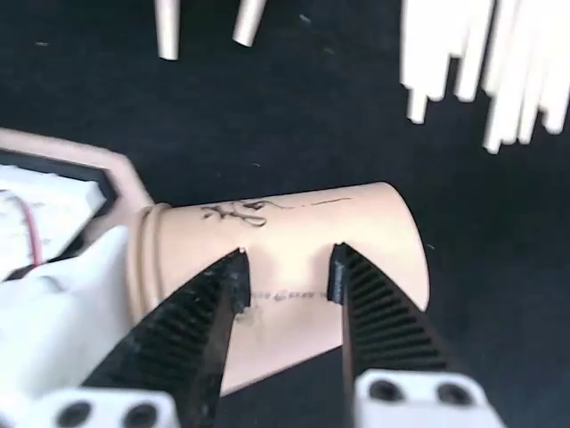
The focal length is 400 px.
Prompt: Give me the depth of point (337, 267).
A: 7.4 cm
B: 12.6 cm
Response: B

Prompt: Please determine how far apart point (337, 267) and point (536, 143) are.
A: 7.2 cm
B: 14.4 cm
C: 10.2 cm
Response: C

Prompt: Compute the depth of point (562, 205) in camera coordinates.
A: 33.2 cm
B: 17.5 cm
Response: B

Prompt: What's the depth to point (262, 140)?
A: 7.4 cm
B: 34.2 cm
C: 15.9 cm
D: 3.4 cm
Response: C

Prompt: If I'm looking through this camera, how far away is point (489, 201)?
A: 8.0 cm
B: 17.3 cm
Response: B

Prompt: Camera-to-point (385, 181) range?
A: 3.6 cm
B: 7.8 cm
C: 36.0 cm
D: 16.7 cm
Response: D

